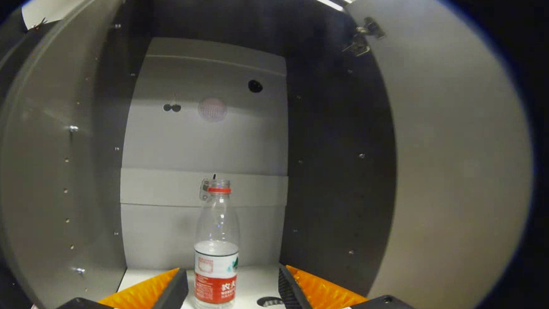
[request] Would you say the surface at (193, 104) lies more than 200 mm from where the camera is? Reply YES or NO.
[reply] YES.
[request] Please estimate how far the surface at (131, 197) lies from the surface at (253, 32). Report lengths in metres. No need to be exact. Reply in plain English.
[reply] The estimated distance from the surface at (253, 32) to the surface at (131, 197) is 0.50 m.
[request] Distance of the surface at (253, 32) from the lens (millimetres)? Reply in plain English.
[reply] The surface at (253, 32) sits 402 mm from the camera.
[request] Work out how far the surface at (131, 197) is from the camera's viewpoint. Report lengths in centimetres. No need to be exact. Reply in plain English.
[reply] The estimated depth of the surface at (131, 197) from the camera is 30 cm.
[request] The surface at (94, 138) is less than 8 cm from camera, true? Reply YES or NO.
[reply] NO.
